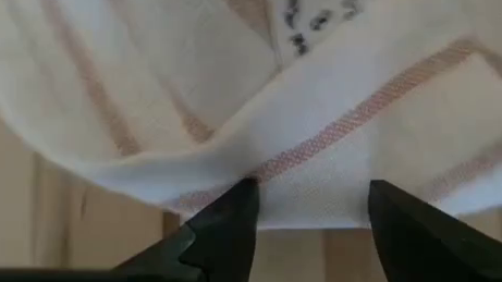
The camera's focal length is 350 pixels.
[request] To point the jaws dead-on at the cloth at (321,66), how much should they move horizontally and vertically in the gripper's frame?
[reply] Right: 0.1 cm and up: 3.9 cm.
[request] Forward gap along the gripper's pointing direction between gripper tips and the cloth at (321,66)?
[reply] About 1.3 cm.
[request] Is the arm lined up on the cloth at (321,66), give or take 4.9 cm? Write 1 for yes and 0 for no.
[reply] 1
